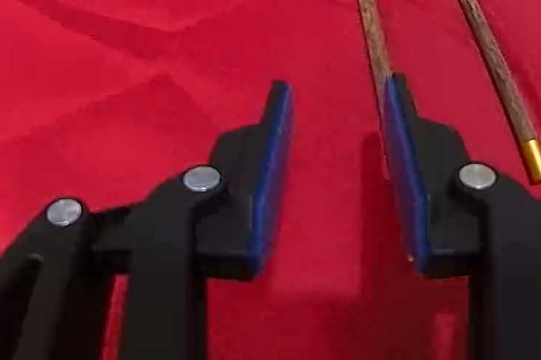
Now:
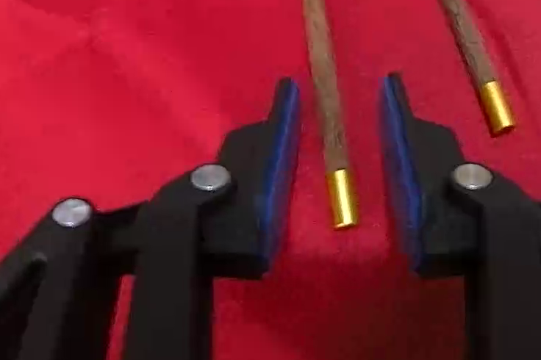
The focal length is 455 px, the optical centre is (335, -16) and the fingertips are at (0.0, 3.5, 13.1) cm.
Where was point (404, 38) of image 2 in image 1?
[453, 96]
